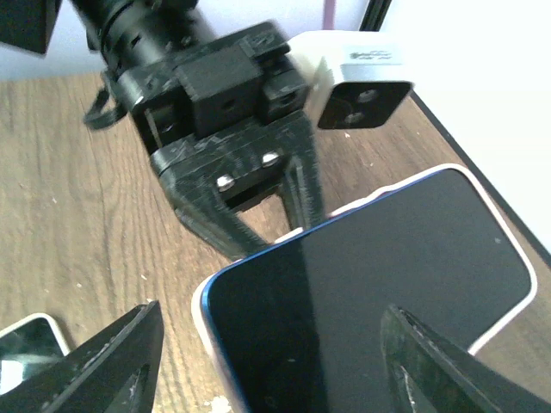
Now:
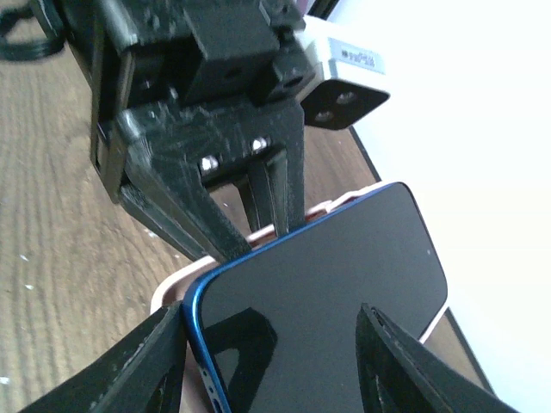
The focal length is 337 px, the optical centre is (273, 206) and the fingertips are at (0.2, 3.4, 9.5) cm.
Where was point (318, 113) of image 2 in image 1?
[349, 115]
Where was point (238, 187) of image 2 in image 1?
[279, 195]
